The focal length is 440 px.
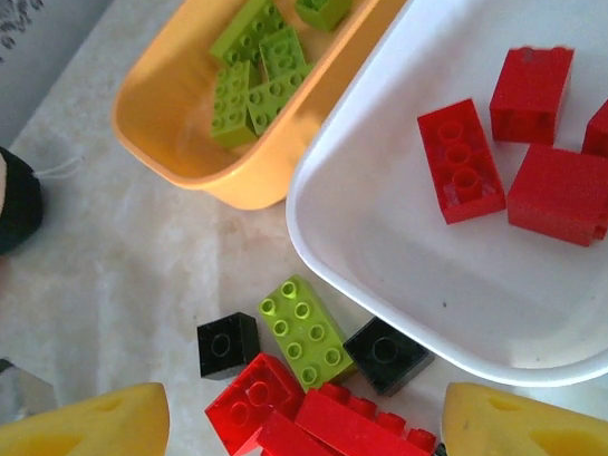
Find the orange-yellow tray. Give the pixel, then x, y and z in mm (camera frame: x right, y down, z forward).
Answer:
(170,113), at (-111, -95, 364)

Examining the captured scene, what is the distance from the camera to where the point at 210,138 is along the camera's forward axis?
1.182 ft

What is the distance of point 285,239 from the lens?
295 millimetres

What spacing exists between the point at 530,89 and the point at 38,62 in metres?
0.588

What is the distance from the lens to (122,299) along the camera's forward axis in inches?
13.38

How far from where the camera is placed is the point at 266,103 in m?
0.310

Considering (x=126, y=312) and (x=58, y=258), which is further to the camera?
(x=58, y=258)

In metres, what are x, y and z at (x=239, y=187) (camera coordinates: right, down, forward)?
(-0.039, -0.024, 0.267)

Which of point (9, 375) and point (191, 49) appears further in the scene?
point (191, 49)

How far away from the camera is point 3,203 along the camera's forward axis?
0.369m

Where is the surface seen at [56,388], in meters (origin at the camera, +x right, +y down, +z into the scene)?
(-0.192, 0.125, 0.334)

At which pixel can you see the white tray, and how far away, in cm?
(415,291), 24.0 cm

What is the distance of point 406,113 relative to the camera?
270 mm

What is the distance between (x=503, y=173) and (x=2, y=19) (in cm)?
58.8

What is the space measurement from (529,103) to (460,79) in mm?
65

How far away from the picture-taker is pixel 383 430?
7.61 inches

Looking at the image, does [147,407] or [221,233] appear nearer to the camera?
[147,407]

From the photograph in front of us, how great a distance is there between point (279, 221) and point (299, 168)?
82mm

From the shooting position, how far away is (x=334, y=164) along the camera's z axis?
240 millimetres
